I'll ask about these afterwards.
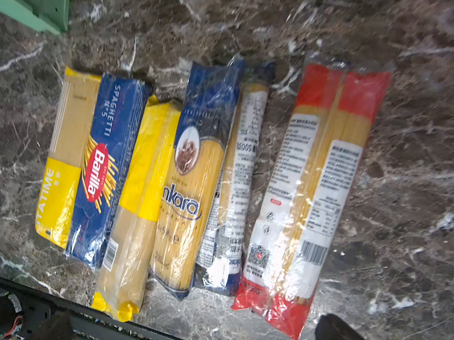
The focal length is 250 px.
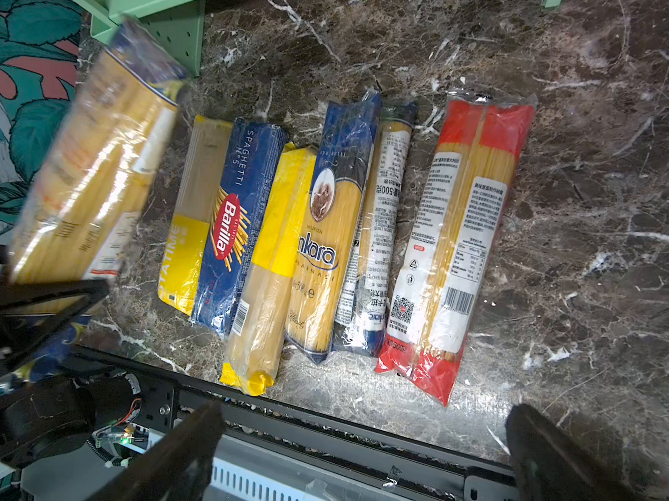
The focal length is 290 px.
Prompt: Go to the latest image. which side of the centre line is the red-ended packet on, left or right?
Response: right

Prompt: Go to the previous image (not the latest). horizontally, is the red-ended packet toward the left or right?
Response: right

